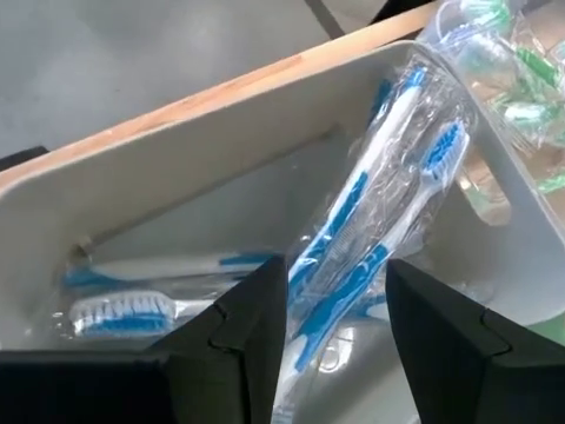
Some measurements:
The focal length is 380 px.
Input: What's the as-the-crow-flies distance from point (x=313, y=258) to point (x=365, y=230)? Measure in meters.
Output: Best guess: 0.027 m.
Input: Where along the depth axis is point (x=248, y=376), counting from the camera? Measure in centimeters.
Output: I'd estimate 6.3 cm.
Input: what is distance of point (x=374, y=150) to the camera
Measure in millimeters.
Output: It's 150 mm away.
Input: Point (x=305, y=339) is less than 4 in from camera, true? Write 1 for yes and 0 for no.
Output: 0
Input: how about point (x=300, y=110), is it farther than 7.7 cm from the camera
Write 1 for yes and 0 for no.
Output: 1
